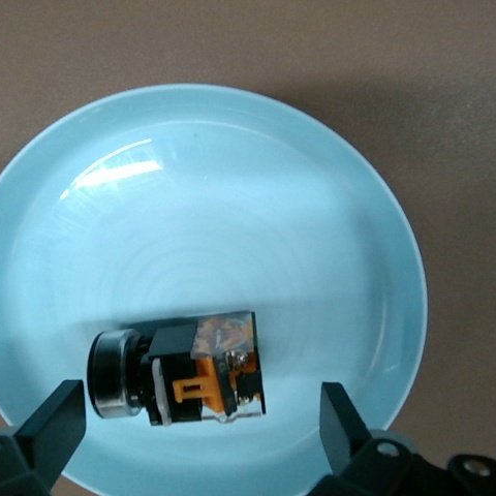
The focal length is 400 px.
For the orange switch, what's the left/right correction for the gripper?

Just about 7 mm to the left.

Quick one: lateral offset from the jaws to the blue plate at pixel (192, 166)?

From here, 3 mm to the left.

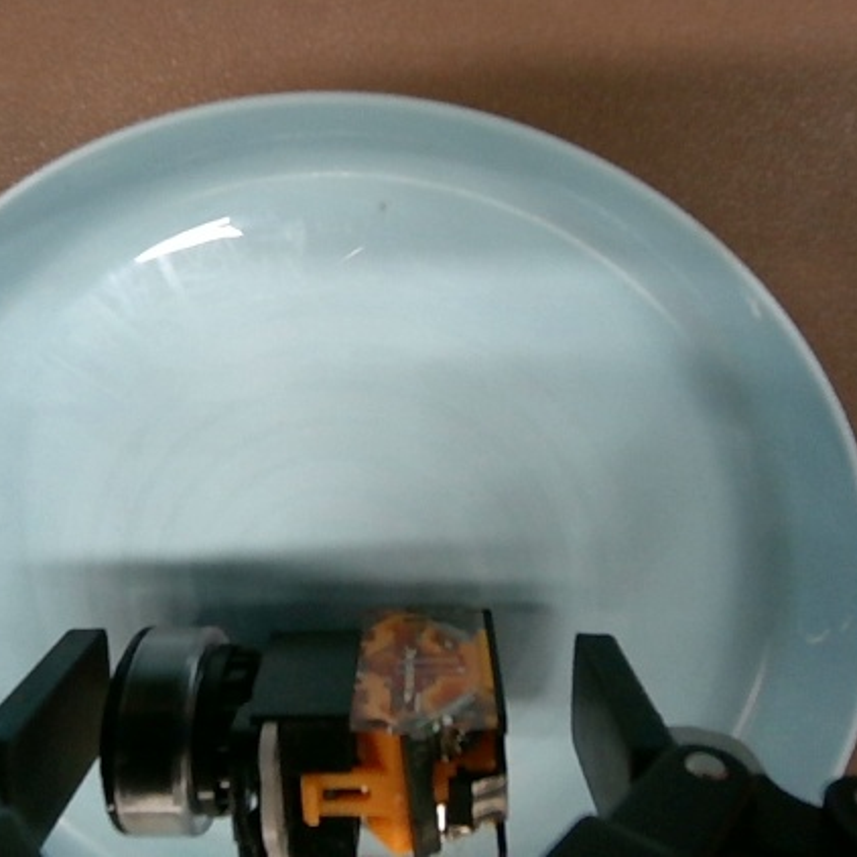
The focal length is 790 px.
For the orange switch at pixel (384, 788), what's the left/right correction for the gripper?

Just about 10 mm to the right.

